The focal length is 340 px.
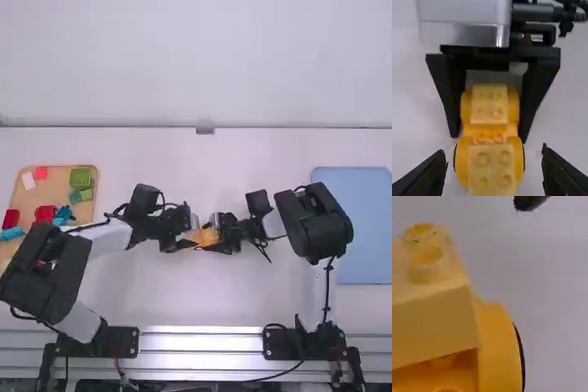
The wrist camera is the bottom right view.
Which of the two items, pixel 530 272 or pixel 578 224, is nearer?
pixel 530 272

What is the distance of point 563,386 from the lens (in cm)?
12.2

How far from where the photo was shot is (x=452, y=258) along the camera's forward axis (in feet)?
0.262

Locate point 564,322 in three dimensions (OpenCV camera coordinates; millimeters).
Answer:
(29, 12, 142)

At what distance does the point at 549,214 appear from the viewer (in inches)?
7.65

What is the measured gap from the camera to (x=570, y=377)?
0.409 ft

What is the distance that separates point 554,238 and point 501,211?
0.033 m

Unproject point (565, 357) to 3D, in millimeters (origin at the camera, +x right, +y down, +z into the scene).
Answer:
(27, 23, 130)

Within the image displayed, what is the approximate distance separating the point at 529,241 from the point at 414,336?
0.366 feet

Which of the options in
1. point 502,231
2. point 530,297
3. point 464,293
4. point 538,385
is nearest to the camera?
point 464,293

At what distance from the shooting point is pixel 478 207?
0.192m

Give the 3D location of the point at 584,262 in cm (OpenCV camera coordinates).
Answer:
(4.3, -1.4, 17.0)

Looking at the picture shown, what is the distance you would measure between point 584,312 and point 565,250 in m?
0.039

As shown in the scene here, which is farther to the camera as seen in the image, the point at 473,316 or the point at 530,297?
the point at 530,297

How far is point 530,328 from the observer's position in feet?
0.450

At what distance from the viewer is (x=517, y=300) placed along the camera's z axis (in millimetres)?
147

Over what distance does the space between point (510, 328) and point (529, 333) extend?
4.6 cm

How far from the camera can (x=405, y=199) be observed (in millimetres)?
189

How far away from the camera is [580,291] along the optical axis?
0.155 metres

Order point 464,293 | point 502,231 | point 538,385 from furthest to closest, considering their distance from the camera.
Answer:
point 502,231
point 538,385
point 464,293

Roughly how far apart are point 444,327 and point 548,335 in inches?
2.66

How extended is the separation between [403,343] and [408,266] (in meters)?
0.018

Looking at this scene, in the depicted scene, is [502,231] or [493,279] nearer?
[493,279]
